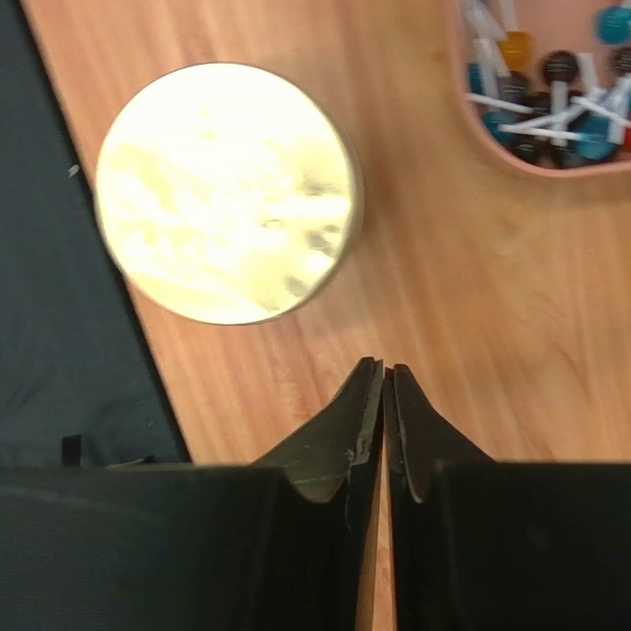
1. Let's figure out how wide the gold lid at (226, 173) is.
8 cm
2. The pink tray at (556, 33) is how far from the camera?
22 cm
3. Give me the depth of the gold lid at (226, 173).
18 cm
